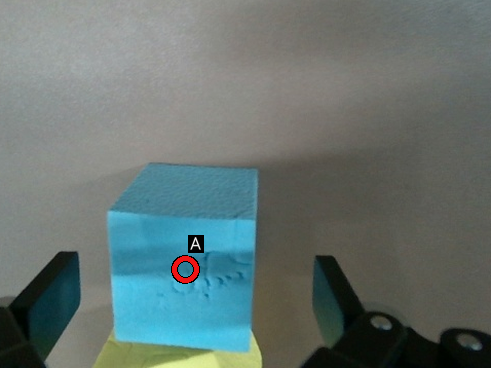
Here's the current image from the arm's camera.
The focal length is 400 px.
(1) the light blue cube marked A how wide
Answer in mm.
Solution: 58
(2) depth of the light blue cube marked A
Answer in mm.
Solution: 161
